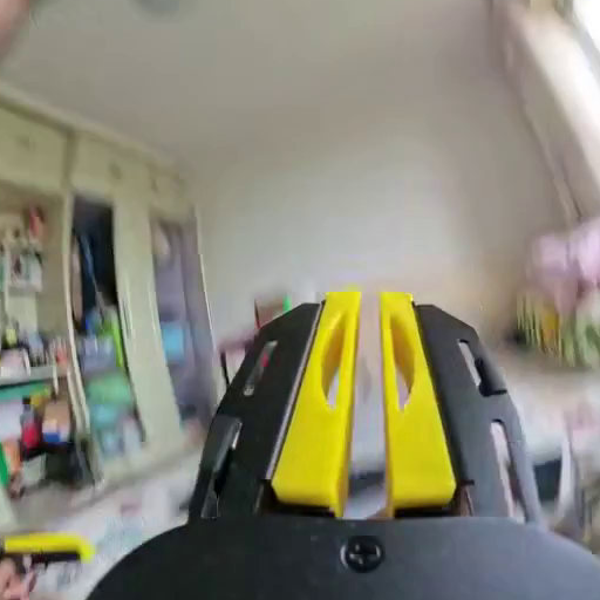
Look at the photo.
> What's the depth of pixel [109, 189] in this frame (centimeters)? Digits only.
422.3
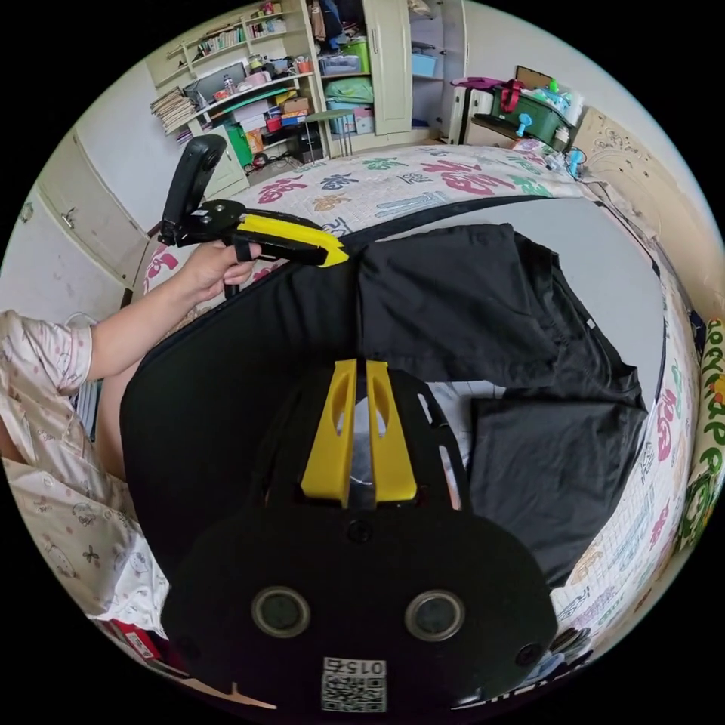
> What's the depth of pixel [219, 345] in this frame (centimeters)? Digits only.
34.5
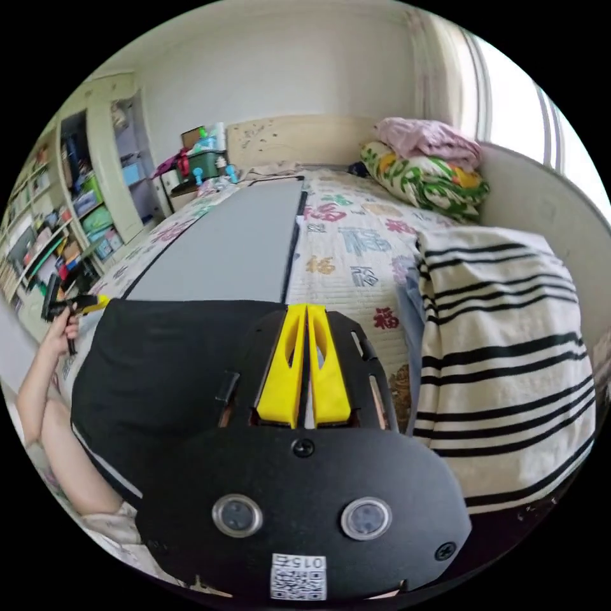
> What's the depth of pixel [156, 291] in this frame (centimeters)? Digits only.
58.0
